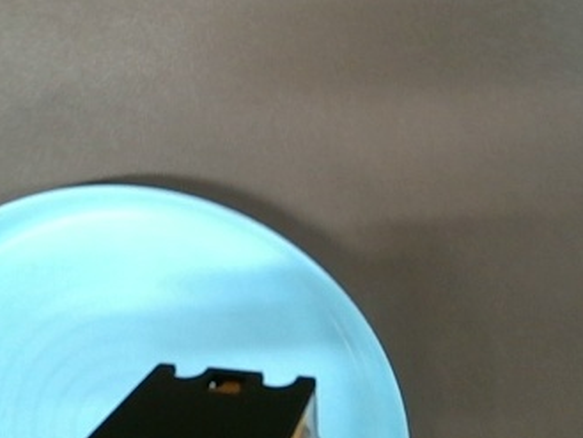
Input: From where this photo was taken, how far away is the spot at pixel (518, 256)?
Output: About 22cm
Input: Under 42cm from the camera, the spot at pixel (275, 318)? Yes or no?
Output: Yes
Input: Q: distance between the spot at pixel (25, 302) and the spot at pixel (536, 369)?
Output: About 17cm
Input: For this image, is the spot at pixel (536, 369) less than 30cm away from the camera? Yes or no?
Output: Yes
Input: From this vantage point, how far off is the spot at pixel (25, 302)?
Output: About 22cm
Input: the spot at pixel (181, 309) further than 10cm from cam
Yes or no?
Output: Yes
